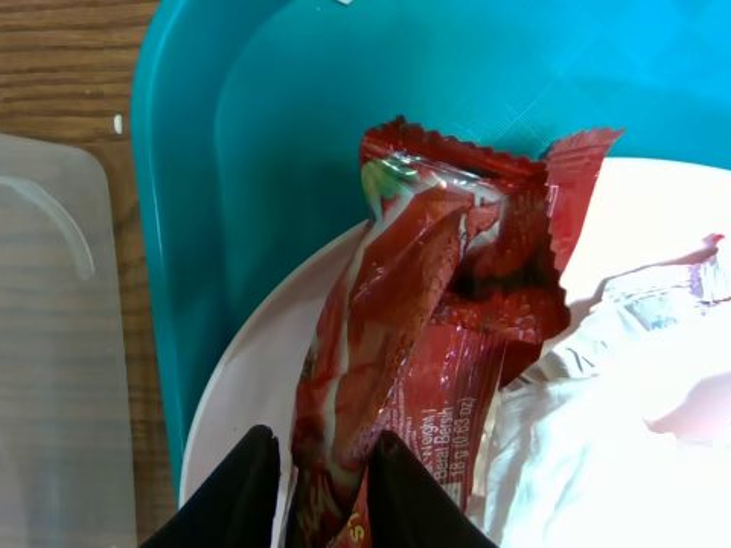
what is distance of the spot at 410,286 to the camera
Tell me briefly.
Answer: The camera sees the spot at 410,286 at a depth of 8.3 cm.
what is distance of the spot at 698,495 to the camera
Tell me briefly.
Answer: The camera sees the spot at 698,495 at a depth of 12.7 cm.
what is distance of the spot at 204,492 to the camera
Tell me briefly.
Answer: The camera sees the spot at 204,492 at a depth of 6.5 cm.
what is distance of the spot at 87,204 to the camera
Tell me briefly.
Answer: The camera sees the spot at 87,204 at a depth of 13.0 cm.
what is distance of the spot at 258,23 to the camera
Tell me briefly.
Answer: The camera sees the spot at 258,23 at a depth of 11.6 cm.
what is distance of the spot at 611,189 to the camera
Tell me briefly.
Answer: The camera sees the spot at 611,189 at a depth of 10.4 cm.
